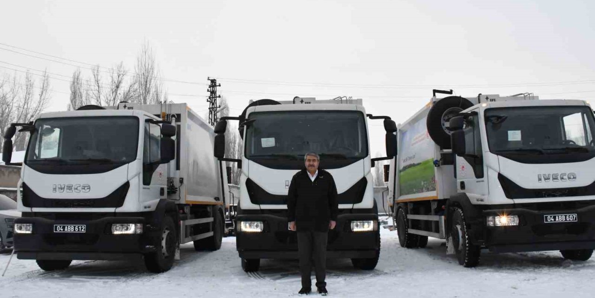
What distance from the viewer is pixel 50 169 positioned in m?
8.17

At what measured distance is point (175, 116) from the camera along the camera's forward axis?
1064 centimetres

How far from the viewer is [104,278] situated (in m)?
8.50

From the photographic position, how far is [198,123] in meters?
12.1

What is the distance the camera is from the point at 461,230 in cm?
898

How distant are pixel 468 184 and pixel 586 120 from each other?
84.2 inches

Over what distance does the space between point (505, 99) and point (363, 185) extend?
439 cm

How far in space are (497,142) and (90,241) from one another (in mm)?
6578

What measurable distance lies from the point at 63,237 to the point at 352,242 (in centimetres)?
442

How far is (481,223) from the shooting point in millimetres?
8320

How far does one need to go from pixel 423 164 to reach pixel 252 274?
15.7 feet

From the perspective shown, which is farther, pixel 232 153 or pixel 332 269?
pixel 232 153

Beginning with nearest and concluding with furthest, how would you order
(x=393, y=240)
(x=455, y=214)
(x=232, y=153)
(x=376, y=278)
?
(x=376, y=278)
(x=455, y=214)
(x=393, y=240)
(x=232, y=153)

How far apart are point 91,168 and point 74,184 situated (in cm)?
34

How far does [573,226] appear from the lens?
8086mm

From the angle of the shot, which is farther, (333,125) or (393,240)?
(393,240)

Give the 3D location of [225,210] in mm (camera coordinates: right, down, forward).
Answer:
(-2063, 1745, 14938)

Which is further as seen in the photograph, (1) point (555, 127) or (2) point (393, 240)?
(2) point (393, 240)

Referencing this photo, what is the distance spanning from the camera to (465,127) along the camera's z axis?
9281 millimetres

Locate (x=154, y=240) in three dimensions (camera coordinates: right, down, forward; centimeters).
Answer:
(-231, 147, 844)

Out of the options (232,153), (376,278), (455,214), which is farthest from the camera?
(232,153)

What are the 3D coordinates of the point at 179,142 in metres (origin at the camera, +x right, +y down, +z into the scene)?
(-2.38, -0.13, 10.52)

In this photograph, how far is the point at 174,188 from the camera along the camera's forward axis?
10.1 metres
